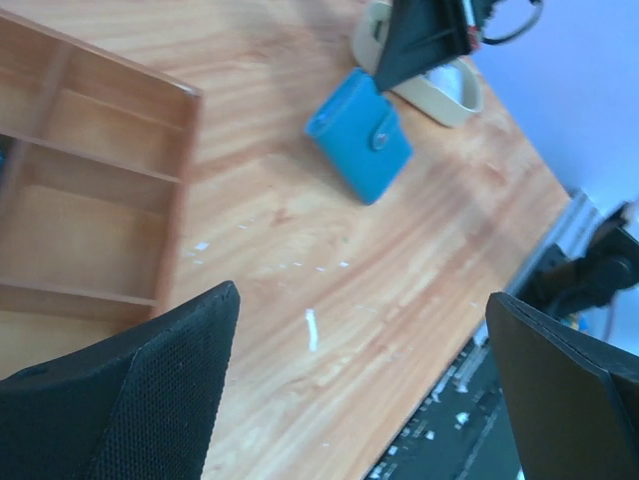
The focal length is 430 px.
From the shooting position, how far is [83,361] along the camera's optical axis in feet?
0.284

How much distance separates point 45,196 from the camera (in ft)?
0.956

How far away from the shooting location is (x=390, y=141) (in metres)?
0.394

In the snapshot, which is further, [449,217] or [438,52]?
[449,217]

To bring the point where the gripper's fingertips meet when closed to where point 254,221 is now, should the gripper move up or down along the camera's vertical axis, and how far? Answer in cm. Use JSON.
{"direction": "up", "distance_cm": 3.5}

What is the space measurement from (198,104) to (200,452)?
265 mm

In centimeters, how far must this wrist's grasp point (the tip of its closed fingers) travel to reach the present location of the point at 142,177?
19.4

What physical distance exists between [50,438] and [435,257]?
1.393 feet

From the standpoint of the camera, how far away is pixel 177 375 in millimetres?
105

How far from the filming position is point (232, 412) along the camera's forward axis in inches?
11.61

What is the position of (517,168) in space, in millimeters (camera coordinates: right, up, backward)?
(302, 109, -629)

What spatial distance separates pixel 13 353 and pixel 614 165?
2.641ft

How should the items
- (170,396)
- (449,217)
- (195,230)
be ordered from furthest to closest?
(449,217)
(195,230)
(170,396)

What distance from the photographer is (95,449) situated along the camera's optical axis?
0.075 meters

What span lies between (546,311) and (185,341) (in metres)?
0.492

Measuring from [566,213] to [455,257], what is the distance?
0.308m

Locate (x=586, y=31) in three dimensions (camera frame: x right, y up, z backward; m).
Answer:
(0.409, 0.320, -0.618)

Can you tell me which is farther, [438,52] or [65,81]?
[438,52]

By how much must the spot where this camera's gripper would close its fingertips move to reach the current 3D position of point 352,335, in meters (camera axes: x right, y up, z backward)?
(0.014, -0.061, -0.217)

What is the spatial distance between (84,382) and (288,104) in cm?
40.2

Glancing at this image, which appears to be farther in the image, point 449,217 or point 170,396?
point 449,217

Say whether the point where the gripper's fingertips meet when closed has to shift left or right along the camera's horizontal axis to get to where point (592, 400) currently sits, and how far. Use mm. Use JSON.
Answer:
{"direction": "right", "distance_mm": 35}

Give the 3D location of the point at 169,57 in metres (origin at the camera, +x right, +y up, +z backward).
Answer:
(-0.130, 0.160, -0.393)

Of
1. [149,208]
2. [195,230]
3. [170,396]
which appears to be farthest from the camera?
[195,230]

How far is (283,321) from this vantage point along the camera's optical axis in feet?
1.117

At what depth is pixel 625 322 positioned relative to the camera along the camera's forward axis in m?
0.602

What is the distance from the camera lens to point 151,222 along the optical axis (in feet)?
1.038
